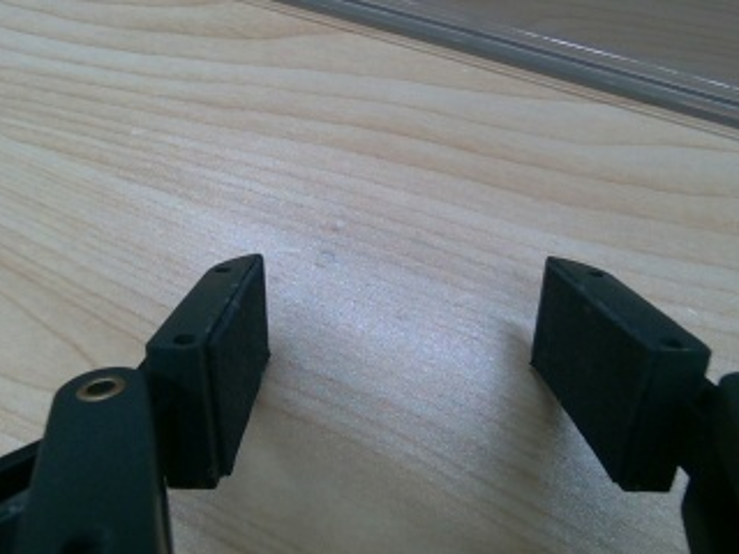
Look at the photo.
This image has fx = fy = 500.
- How far does the table at (220, 137) lie from the point of view of this shot, in centimetres? Roughly is fine. Spell it out.
- fourteen centimetres
- Is it the case that the spot at pixel (10, 416) is closer to the camera than the spot at pixel (673, 412)? (Y/N)
- N
- The spot at pixel (509, 345) or the spot at pixel (518, 130): which one is nearer the camera?
- the spot at pixel (509, 345)
- The spot at pixel (347, 292) vs the spot at pixel (566, 98): is the first one nearer the camera? (Y/N)
- Y
- Report the depth value at the spot at pixel (98, 250). In centimetres, please. Roughly is fine. Spell it out.
- twelve centimetres
- how far is the spot at pixel (518, 130) from the table at (220, 137) in real life
In centimetres, please. Roughly is fine. Spell it out.
- eight centimetres
